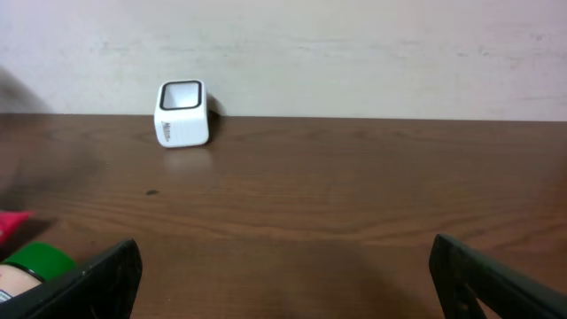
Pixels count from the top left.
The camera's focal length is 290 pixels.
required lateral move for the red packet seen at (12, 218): left
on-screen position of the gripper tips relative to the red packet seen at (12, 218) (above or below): below
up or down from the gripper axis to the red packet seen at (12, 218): down
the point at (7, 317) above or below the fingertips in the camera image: below
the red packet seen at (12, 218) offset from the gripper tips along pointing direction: 0.186 m
